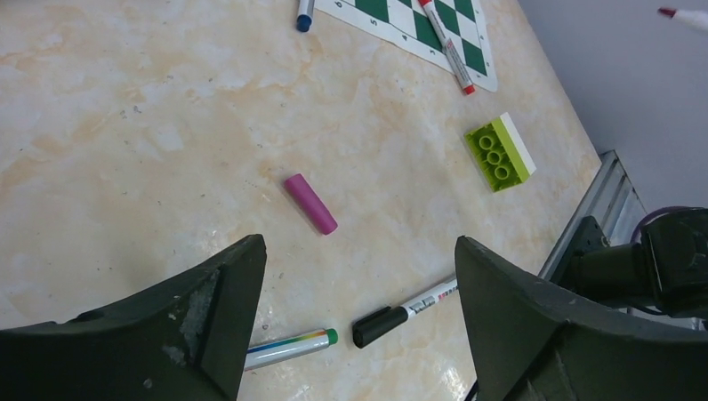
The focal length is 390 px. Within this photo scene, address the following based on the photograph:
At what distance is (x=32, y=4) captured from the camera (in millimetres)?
179

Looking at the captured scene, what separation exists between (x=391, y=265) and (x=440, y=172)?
106mm

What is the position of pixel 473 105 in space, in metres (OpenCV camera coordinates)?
(0.124, -0.099, 0.396)

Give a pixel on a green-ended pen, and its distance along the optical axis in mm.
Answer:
[290, 346], 198 mm

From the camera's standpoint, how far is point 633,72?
0.56m

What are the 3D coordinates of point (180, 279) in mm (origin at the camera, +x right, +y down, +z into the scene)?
(-46, 21, 101)

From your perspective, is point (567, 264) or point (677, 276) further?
point (567, 264)

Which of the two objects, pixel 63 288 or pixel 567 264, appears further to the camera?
pixel 567 264

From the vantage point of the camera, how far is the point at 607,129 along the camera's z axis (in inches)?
24.18

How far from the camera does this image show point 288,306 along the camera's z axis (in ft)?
0.70

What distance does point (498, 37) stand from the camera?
0.48 meters

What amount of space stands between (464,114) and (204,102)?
0.843 feet

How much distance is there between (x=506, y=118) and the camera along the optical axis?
0.36 m

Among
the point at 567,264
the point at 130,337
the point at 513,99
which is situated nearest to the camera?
the point at 130,337

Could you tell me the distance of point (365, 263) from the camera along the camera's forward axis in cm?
25.4

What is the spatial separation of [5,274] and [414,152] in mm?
259

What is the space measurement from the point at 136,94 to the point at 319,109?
11.4cm

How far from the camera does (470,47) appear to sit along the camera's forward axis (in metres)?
0.42

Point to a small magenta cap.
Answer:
[310, 203]

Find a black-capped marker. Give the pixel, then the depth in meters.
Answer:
[400,315], 0.246 meters
